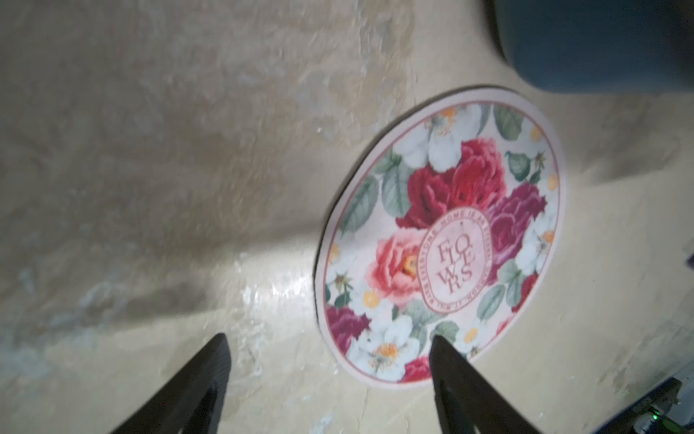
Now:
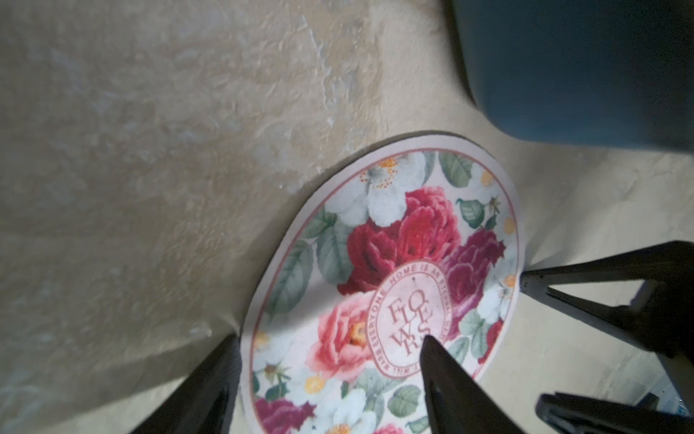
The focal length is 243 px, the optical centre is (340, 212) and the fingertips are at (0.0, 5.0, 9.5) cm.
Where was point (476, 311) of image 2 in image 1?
[514, 261]
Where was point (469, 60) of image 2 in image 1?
[501, 13]
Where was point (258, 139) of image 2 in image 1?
[300, 84]
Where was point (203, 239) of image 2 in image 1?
[252, 173]
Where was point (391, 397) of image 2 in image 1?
[433, 329]
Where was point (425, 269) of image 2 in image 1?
[473, 215]
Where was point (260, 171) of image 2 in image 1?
[301, 114]
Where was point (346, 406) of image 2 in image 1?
[395, 329]
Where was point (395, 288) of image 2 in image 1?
[445, 230]
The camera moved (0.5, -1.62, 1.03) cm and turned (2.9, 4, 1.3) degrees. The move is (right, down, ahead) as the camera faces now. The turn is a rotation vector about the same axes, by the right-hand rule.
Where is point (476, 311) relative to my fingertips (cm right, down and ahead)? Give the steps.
Same point in image 1: (514, 261)
Lens distortion: small, but non-square pixels can throw off triangulation
Estimated depth ≈ 14.4 cm
Right of the camera ≈ 8.1 cm
Down from the camera ≈ 5.5 cm
From the fingertips = (right, down, depth) - fingertips = (8.1, 5.5, 14.4) - (0.0, 5.0, 9.5) = (8.1, 0.5, 4.9) cm
If I closed now, would that point be between the fingertips? no
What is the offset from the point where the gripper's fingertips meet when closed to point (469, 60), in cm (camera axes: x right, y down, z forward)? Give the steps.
Same point in image 1: (501, 13)
Lens distortion: small, but non-square pixels can throw off triangulation
Estimated depth ≈ 9.5 cm
Right of the camera ≈ 5.1 cm
Down from the camera ≈ -5.5 cm
From the fingertips = (right, down, depth) - fingertips = (5.1, -5.5, 9.5) - (0.0, 5.0, 9.5) = (5.1, -10.5, 0.0) cm
If I closed now, would that point be between the fingertips? no
